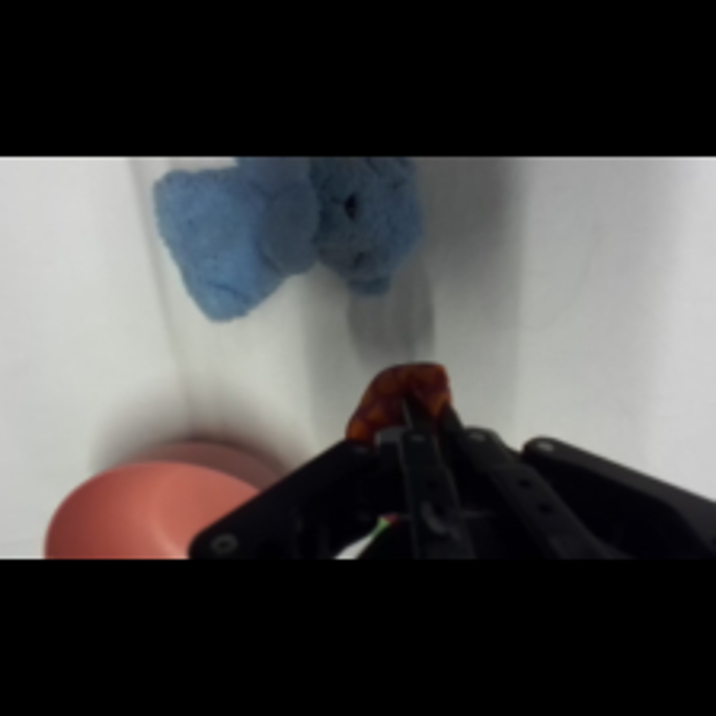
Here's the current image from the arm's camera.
What depth would a depth sensor at the camera report for the pink bowl at pixel column 142, row 509?
Answer: 11.6 inches
What distance separates pixel column 608, row 433 from the camera?
Answer: 10.8 inches
Q: distance between pixel column 605, row 340 and the pink bowl at pixel column 142, row 509?
Answer: 13.9 inches
From the camera, how far is pixel column 260, row 183?
Answer: 7.1 inches
Estimate the camera's range to pixel column 442, row 222.
Answer: 9.2 inches
Depth to pixel column 94, row 295, please.
Answer: 9.9 inches
What's the camera's distance to pixel column 605, row 340?
Answer: 10.0 inches
